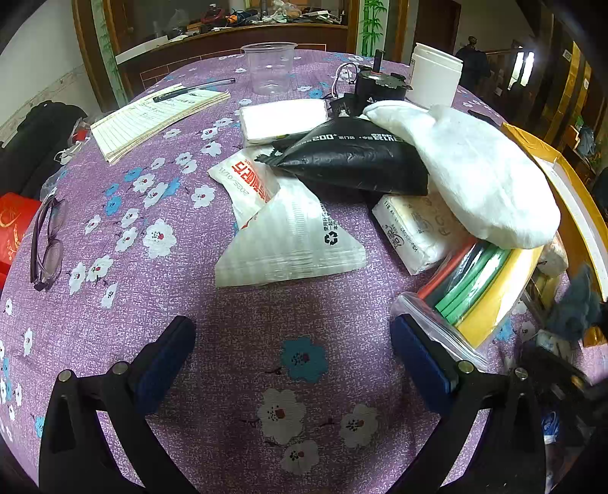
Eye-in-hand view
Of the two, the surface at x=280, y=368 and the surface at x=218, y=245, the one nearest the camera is the surface at x=280, y=368.
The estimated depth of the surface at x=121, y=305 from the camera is 11 centimeters.
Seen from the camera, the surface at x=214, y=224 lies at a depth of 15 centimeters.
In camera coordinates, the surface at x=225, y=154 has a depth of 19 centimeters.
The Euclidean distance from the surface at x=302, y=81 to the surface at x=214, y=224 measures 32 centimeters.
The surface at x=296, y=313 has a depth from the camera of 12 centimeters.
